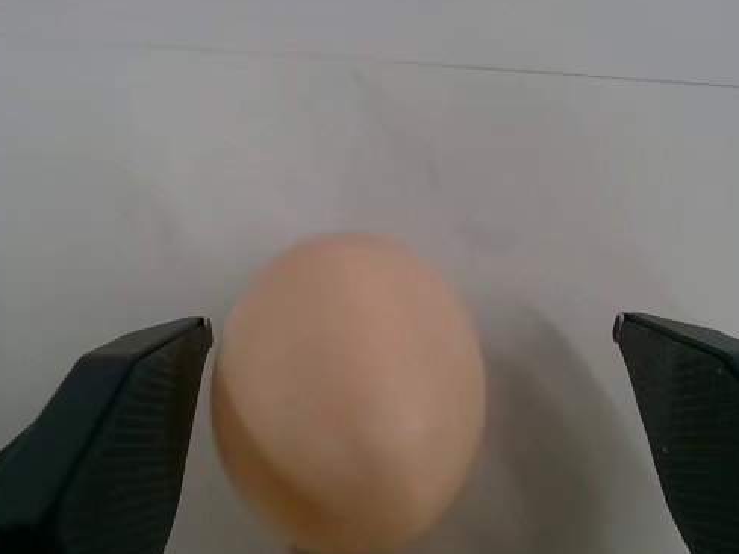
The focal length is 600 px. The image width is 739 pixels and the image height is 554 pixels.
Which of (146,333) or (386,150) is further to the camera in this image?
(386,150)

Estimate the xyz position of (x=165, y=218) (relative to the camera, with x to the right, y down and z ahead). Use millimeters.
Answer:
(-50, -14, 150)

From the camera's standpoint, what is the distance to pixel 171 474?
0.076 metres

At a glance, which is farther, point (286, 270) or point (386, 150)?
point (386, 150)

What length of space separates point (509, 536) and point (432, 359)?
0.033 meters

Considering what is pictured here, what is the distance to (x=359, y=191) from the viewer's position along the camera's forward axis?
0.152 meters

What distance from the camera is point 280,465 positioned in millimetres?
78

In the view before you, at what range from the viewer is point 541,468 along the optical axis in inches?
3.86

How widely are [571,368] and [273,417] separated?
0.055 meters

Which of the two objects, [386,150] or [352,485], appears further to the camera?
[386,150]

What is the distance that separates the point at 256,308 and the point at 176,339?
14 millimetres

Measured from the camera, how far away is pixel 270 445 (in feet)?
0.261

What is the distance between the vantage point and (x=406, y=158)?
0.160 metres

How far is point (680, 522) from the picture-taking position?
0.077 m

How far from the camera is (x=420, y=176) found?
0.154 meters

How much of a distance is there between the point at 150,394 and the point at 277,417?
0.017 m

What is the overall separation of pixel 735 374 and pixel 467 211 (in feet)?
0.270

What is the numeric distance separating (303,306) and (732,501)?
0.060 m

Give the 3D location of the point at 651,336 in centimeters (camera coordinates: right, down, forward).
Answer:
(4.3, 0.9, 8.9)

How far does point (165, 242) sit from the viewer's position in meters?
0.143

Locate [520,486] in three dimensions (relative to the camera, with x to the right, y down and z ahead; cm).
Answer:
(2.5, 3.5, 9.7)
